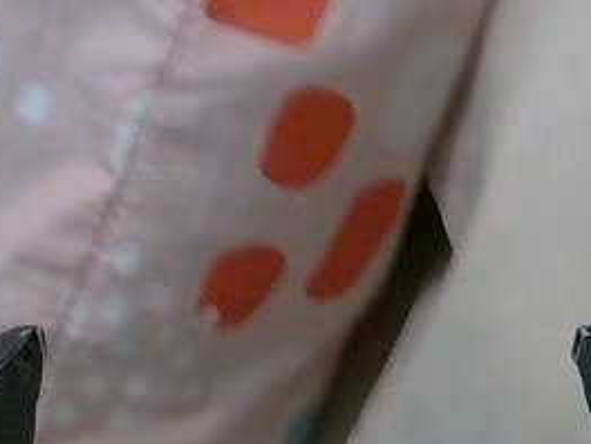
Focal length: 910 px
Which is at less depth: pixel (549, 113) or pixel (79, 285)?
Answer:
Pixel (549, 113)
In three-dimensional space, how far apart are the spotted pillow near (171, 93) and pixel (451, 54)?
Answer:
Roughly 5.8 cm
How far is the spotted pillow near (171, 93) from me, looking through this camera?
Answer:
Roughly 18.2 cm
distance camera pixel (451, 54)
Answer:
Roughly 19.0 cm
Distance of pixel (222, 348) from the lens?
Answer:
Roughly 20.6 cm
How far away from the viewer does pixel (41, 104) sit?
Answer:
Roughly 19.0 cm
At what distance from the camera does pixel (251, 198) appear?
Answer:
Roughly 19.1 cm
